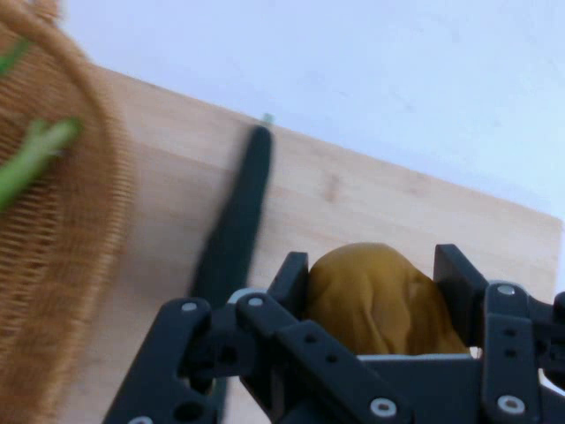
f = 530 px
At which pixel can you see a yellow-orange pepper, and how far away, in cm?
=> (380, 299), 16.3 centimeters
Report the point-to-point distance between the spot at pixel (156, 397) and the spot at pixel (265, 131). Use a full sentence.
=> The spot at pixel (265, 131) lies at a distance from the spot at pixel (156, 397) of about 27.7 centimeters.
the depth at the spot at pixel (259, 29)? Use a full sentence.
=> The camera's distance to the spot at pixel (259, 29) comes out to 41.3 centimeters.
